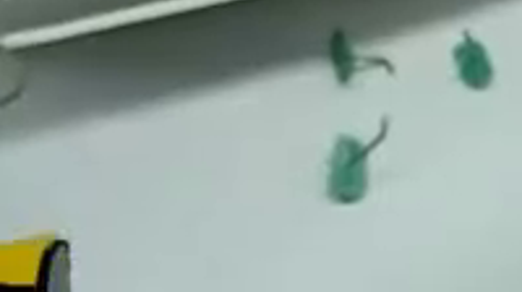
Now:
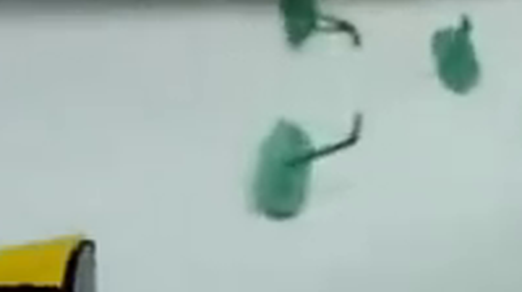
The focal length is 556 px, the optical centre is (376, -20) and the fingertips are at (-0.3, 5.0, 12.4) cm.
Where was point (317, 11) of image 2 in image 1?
[354, 55]
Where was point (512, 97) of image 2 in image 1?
out of view
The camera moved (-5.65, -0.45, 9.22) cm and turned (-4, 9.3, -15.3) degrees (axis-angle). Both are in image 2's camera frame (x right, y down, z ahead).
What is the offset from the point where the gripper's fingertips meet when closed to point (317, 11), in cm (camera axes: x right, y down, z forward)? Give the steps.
In image 1: (354, 55)
Lens distortion: small
With the camera's turn undone = (354, 55) rotated by (4, -9.3, 15.3) degrees = (249, -3)
Disparity in x = 249 − 317 = -68 px
Pixels from centre = 249 − 376 = -127 px
Depth = (focal length × move right − pixels from centre × move ahead) / disparity = (556 × (-5.65) − (-127) × 9.22) / (-68) = (-3141.4 − (-1170.94)) / (-68) = -1970.46 / (-68) = 29.0 cm
Right of the camera = (x − centre x) × depth / focal length = (317 − 376) × 29.0 / 556 = -3.1 cm
Down from the camera = (y − centre y) × depth / focal length = (11 − (-20)) × 29.0 / 556 = 1.6 cm
Offset = (right, down, depth) − fingertips = (-3.1, 1.6, 29.0) − (-0.3, 5.0, 12.4) = (-2.8, -3.4, 16.6) cm
If I closed now, would that point be between the fingertips? no
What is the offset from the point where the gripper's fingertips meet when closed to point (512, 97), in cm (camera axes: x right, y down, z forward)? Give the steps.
In image 1: out of view, so can't triangulate
Estimated depth ≈ 33.4 cm
Right of the camera ≈ 8.5 cm
Down from the camera ≈ 7.3 cm
Offset = (right, down, depth) − fingertips = (8.5, 7.3, 33.4) − (-0.3, 5.0, 12.4) = (8.8, 2.3, 21.0) cm
If I closed now, would that point be between the fingertips? no
